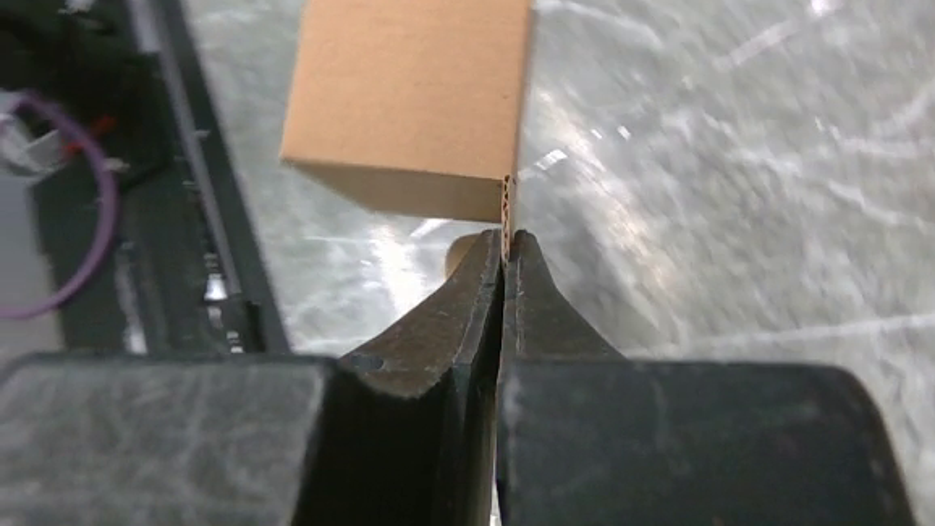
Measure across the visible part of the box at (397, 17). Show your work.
Real span ≈ 6.1 cm
Edges: (305, 6), (530, 34)
Span in the image = √((530 - 305)² + (34 - 6)²) = 227 px
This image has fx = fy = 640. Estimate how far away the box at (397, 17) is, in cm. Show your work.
Depth = focal length × real span / span in the image = 640 × 6.1 / 227 = 17.2 cm
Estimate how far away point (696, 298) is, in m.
0.370
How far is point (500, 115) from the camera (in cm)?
16.4
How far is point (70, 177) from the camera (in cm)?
48.9
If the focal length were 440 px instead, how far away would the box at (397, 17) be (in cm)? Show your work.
Depth = focal length × real span / span in the image = 440 × 6.1 / 227 = 11.8 cm
